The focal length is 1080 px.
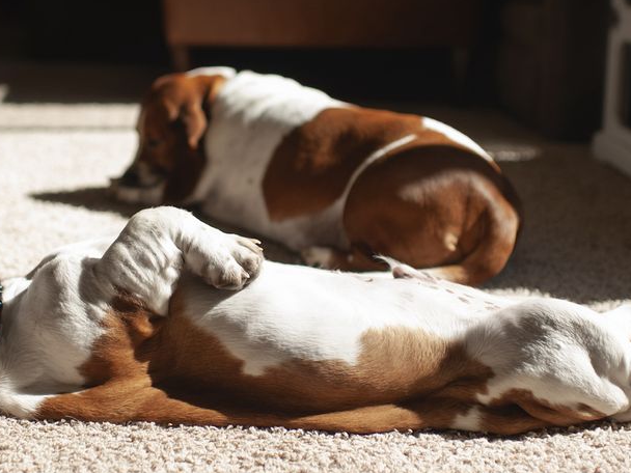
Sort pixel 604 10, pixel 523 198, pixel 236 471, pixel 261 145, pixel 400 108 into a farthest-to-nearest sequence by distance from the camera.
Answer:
1. pixel 400 108
2. pixel 604 10
3. pixel 523 198
4. pixel 261 145
5. pixel 236 471

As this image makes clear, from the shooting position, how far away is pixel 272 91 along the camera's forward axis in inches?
94.5

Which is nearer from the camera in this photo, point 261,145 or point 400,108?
point 261,145

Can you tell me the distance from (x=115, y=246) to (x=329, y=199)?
78 cm

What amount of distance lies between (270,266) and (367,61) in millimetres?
3315

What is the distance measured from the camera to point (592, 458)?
1.36m

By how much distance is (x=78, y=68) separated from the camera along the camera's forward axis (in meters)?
4.99

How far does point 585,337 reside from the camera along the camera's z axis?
1.39 meters

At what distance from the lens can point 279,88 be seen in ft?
7.93

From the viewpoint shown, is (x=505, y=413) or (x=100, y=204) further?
(x=100, y=204)

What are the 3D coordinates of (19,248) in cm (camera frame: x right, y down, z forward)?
(-62, 2, 222)

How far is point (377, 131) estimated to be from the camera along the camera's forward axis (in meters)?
2.17

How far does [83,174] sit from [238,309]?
1.66m

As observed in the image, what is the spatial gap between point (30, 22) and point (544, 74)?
2.75 metres

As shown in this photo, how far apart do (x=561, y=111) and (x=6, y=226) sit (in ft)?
6.16

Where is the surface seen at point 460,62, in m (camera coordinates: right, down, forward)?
(0.55, -0.66, 4.13)

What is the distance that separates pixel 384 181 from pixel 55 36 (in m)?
3.54

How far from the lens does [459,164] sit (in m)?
2.02

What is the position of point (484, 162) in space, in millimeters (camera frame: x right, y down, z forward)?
(321, -141, 2074)

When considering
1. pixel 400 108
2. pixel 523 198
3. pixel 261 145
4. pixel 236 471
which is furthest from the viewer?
pixel 400 108

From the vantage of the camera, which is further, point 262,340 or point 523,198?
point 523,198

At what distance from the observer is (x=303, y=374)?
54.0 inches

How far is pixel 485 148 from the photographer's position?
132 inches
